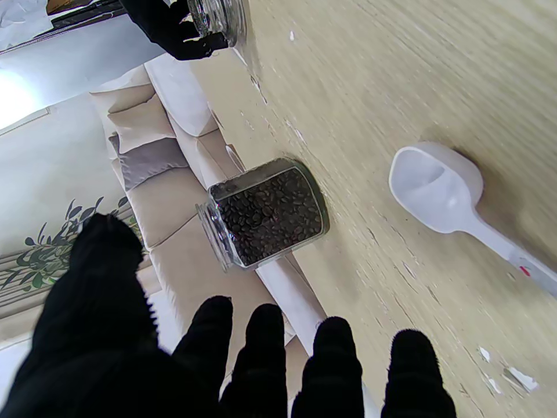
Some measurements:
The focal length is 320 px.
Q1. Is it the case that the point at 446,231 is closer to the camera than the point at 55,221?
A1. yes

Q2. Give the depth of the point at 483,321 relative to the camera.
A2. The point at 483,321 sits 0.210 m from the camera.

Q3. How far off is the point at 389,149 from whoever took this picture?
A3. Along the camera's viewing axis, the point at 389,149 is 0.223 m out.

